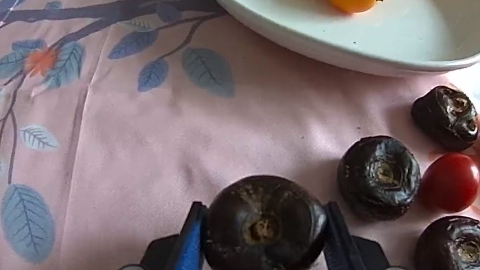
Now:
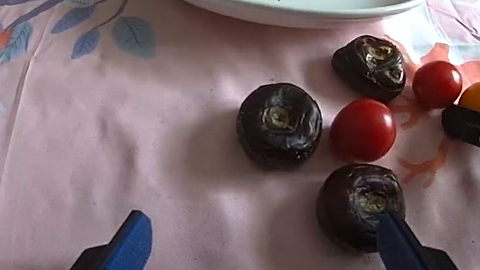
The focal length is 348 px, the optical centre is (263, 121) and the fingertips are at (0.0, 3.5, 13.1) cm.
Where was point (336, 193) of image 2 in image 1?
[438, 245]
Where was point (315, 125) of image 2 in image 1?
[416, 179]
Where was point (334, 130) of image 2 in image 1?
[426, 182]
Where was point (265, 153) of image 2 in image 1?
[369, 207]
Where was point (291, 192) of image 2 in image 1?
[389, 243]
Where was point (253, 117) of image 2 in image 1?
[360, 171]
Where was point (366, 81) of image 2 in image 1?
[446, 132]
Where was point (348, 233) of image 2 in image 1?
out of view
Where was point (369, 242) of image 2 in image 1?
out of view
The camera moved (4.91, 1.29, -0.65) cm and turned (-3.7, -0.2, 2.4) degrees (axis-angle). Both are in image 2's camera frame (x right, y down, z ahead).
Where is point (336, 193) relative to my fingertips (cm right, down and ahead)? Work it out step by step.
In image 1: (438, 245)
Lens distortion: too large to triangulate
Depth ≈ 14.0 cm
Right of the camera = (x − centre x) × depth ÷ focal length = (336 − 263) × 14.0 ÷ 348 = 2.9 cm
Down from the camera = (y − centre y) × depth ÷ focal length = (193 − 121) × 14.0 ÷ 348 = 2.9 cm
Offset = (right, down, depth) − fingertips = (2.9, 2.9, 14.0) − (0.0, 3.5, 13.1) = (2.9, -0.6, 0.9) cm
Between the fingers? maybe
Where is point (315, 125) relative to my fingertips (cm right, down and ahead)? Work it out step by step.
In image 1: (416, 179)
Lens distortion: too large to triangulate
Depth ≈ 15.7 cm
Right of the camera = (x − centre x) × depth ÷ focal length = (315 − 263) × 15.7 ÷ 348 = 2.3 cm
Down from the camera = (y − centre y) × depth ÷ focal length = (125 − 121) × 15.7 ÷ 348 = 0.2 cm
Offset = (right, down, depth) − fingertips = (2.3, 0.2, 15.7) − (0.0, 3.5, 13.1) = (2.3, -3.3, 2.6) cm
Between the fingers? no
